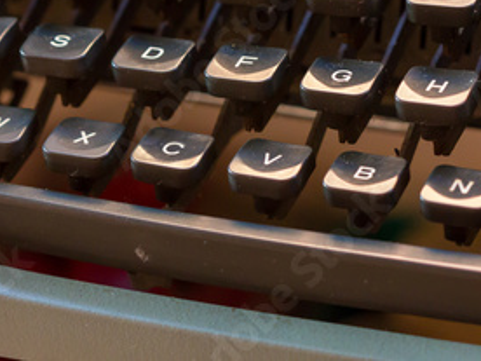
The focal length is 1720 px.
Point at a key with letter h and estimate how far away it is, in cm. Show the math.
Location: (438, 103)
Edges: (424, 67), (452, 150)
Size in pixels = sqrt((452 - 424)**2 + (150 - 67)**2) = 88 px
True size ~ 1.3 cm
Depth = focal length * true size / size in pixels = 1720 * 1.3 / 88 = 25.4 cm
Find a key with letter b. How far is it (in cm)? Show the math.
Location: (366, 185)
Edges: (323, 187), (408, 180)
Size in pixels = sqrt((408 - 323)**2 + (187 - 180)**2) = 85 px
True size ~ 1.3 cm
Depth = focal length * true size / size in pixels = 1720 * 1.3 / 85 = 26.3 cm
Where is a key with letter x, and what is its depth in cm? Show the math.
Location: (84, 150)
Edges: (46, 156), (124, 142)
Size in pixels = sqrt((124 - 46)**2 + (156 - 142)**2) = 79 px
True size ~ 1.2 cm
Depth = focal length * true size / size in pixels = 1720 * 1.2 / 79 = 26.1 cm
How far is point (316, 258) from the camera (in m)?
0.250
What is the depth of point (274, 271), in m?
0.253
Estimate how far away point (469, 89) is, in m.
0.258
